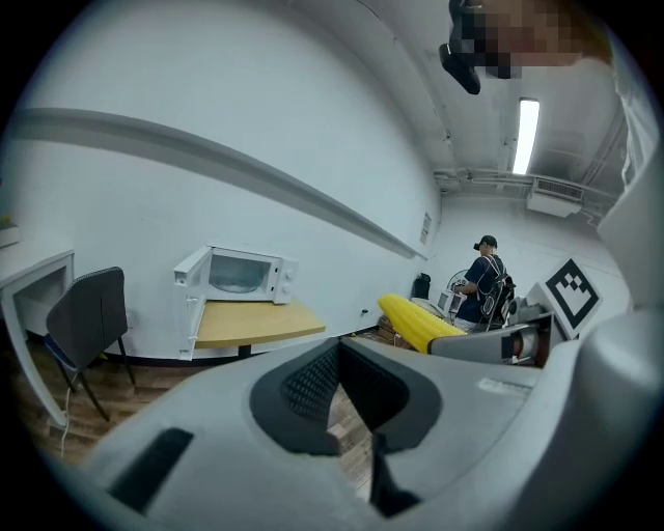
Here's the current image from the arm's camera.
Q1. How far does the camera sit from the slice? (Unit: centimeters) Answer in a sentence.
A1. I can't tell, because I don't see any slice.

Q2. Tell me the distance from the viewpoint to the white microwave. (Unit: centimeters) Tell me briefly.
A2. Roughly 89.8cm.

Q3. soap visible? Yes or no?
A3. No.

